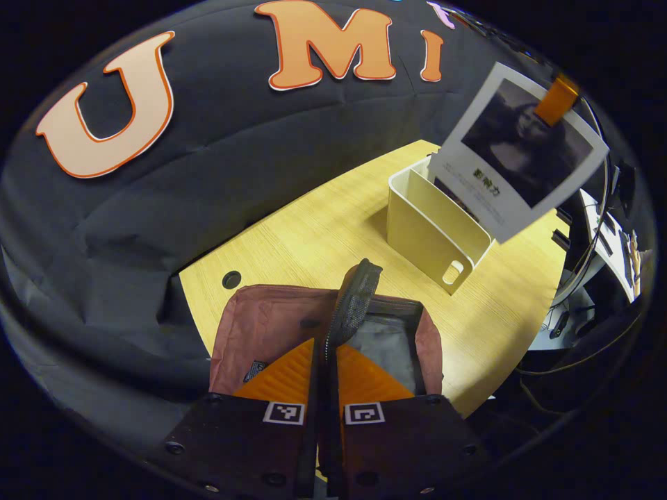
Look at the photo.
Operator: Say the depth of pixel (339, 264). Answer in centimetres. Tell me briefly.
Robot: Pixel (339, 264) is at a depth of 51.8 centimeters.
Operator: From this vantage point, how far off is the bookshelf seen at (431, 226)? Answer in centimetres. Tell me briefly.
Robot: From the lens, the bookshelf seen at (431, 226) is about 37.1 centimeters away.
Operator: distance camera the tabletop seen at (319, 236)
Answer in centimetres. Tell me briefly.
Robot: The camera sees the tabletop seen at (319, 236) at a depth of 57.9 centimeters.
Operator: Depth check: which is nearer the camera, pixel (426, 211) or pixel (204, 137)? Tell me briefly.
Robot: The nearer to the camera, of pixel (426, 211) and pixel (204, 137), is pixel (204, 137).
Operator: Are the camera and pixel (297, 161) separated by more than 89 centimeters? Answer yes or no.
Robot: no
